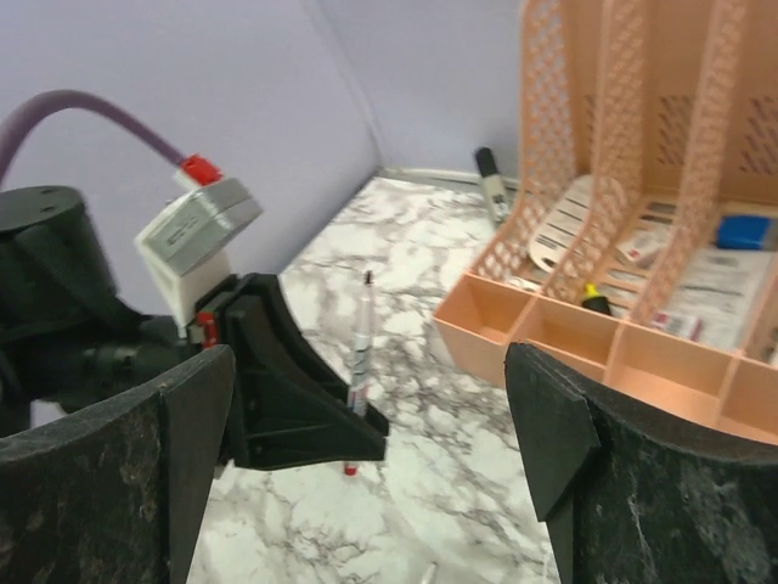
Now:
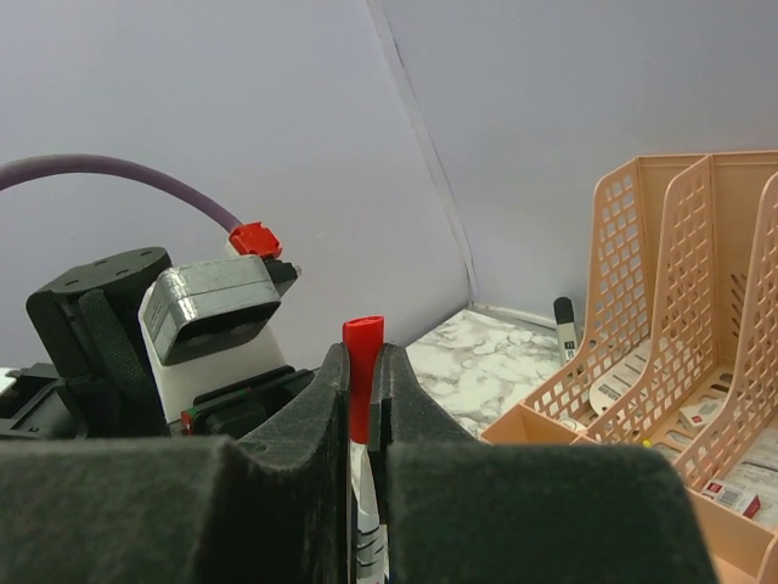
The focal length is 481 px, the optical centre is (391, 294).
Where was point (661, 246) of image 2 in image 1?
[602, 73]
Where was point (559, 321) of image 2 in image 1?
[484, 175]
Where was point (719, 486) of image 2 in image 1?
[663, 315]
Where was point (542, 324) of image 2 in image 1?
[463, 180]
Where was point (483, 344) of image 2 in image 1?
[405, 213]
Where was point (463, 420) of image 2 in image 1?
[404, 298]
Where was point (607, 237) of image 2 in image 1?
[535, 72]
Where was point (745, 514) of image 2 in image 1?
[691, 337]
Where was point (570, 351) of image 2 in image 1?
[500, 205]
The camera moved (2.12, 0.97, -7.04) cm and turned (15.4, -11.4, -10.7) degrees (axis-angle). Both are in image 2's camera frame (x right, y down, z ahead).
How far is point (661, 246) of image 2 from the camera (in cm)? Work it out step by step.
In image 1: (602, 73)
Lens distortion: small
Without the rotation = (602, 73) rotated by (-15.4, 11.4, 10.7) degrees = (735, 251)
Shift in x = 735 - 661 = 74 px
Pixels from centre = 735 - 391 = 344 px
Depth = (focal length × move right - pixels from centre × move ahead) / shift = (481 × 2.12 - 344 × (-7.04)) / 74 = (1019.72 - (-2421.76)) / 74 = 3441.48 / 74 = 46.5 cm
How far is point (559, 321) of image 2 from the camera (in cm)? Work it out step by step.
In image 1: (484, 175)
Lens distortion: small
Without the rotation = (484, 175) rotated by (-15.4, 11.4, 10.7) degrees = (594, 332)
Shift in x = 594 - 559 = 35 px
Pixels from centre = 594 - 391 = 203 px
Depth = (focal length × move right - pixels from centre × move ahead) / shift = (481 × 2.12 - 203 × (-7.04)) / 35 = (1019.72 - (-1429.12)) / 35 = 2448.84 / 35 = 70.0 cm
